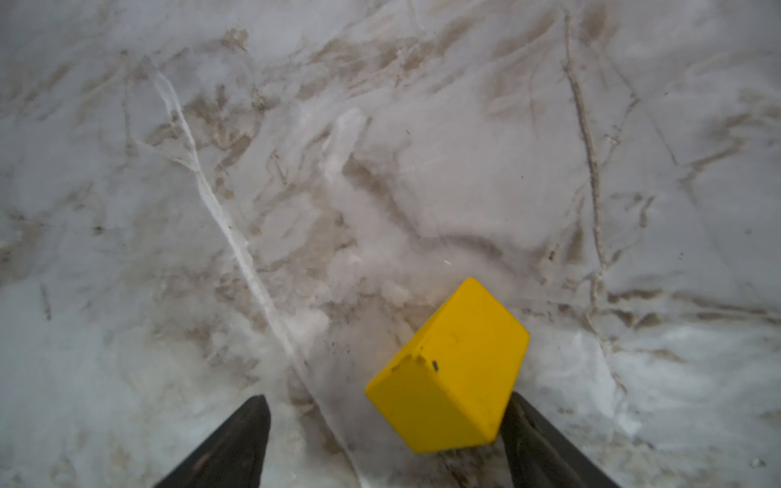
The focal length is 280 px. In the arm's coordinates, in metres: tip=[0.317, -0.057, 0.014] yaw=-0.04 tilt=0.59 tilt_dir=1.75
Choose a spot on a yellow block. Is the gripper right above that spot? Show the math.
Yellow block: at (452, 372)
Where the gripper would land: (385, 411)
Offset right in the image ~ 0.022 m
Offset up in the image ~ 0.019 m
Image right, in the arm's axes = (cos(yaw), sin(yaw)) = (cos(-0.04), sin(-0.04)) = (0.999, -0.040)
Image up, in the arm's axes = (-sin(yaw), cos(yaw)) = (0.040, 0.999)
Move = offset right * image right + offset up * image up = 0.022 * (0.999, -0.040) + 0.019 * (0.040, 0.999) = (0.023, 0.018) m
Goal = tip + move = (0.317, -0.057) + (0.023, 0.018) = (0.340, -0.039) m
Distance to move = sqrt(0.023**2 + 0.018**2) = 0.029 m
Lined up (within 0.02 m)? 0.029 >= 0.02, so no
